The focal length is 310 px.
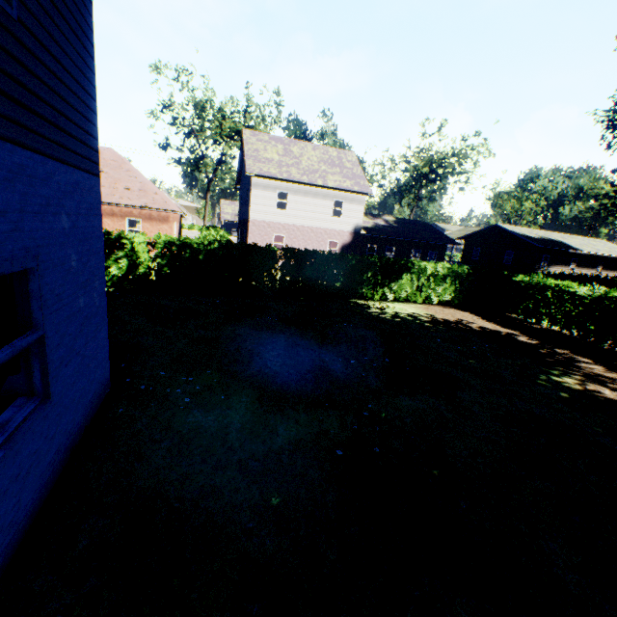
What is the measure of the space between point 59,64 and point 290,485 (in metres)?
5.43

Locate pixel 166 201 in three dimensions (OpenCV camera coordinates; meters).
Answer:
(-11.11, -8.40, 24.11)

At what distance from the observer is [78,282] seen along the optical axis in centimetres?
398

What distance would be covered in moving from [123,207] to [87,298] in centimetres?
2213

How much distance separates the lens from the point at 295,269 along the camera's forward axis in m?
14.2

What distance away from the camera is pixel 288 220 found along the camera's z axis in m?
26.3

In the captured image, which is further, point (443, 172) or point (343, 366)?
point (443, 172)

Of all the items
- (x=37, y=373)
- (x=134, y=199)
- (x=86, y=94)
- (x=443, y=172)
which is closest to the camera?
(x=37, y=373)

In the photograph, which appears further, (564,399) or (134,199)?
(134,199)

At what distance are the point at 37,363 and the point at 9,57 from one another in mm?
2700

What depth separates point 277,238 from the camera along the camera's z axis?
1430 inches

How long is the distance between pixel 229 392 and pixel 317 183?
932 inches

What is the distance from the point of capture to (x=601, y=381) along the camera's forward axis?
8547mm

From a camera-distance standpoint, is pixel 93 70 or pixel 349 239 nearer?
pixel 93 70

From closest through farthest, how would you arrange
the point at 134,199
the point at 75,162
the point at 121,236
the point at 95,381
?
the point at 75,162, the point at 95,381, the point at 121,236, the point at 134,199

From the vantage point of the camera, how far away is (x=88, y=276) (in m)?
4.30

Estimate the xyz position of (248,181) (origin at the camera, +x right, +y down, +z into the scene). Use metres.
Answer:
(-5.24, -11.02, 26.83)

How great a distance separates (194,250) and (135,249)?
2163mm

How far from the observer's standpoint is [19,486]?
2.82 metres

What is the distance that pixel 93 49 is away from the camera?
425 cm

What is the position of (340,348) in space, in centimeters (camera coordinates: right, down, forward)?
(91, 113, 873)

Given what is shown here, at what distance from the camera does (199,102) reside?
31516mm

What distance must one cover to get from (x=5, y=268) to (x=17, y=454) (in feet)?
5.48
